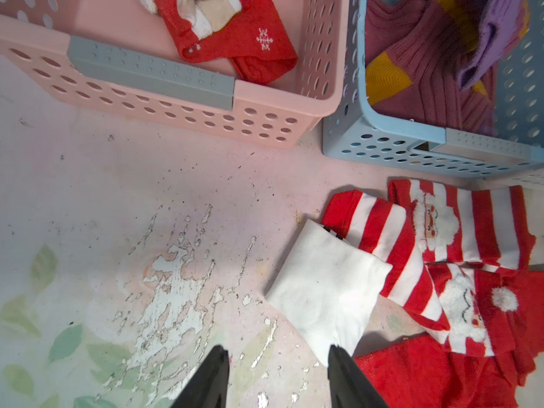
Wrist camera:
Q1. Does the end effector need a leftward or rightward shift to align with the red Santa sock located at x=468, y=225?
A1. Right

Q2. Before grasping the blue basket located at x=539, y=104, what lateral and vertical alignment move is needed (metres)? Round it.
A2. Right by 0.25 meters, then up by 0.08 meters

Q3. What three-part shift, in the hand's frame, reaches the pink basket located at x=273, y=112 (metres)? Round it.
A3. Left by 0.00 meters, then up by 0.08 meters, then forward by 0.09 meters

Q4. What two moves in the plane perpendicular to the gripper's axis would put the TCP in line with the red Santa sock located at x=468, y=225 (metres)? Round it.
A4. Right by 0.20 meters, then down by 0.03 meters

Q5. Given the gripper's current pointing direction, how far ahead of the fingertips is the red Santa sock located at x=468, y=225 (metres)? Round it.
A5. 0.15 meters

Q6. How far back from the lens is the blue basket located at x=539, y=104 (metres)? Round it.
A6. 0.22 meters

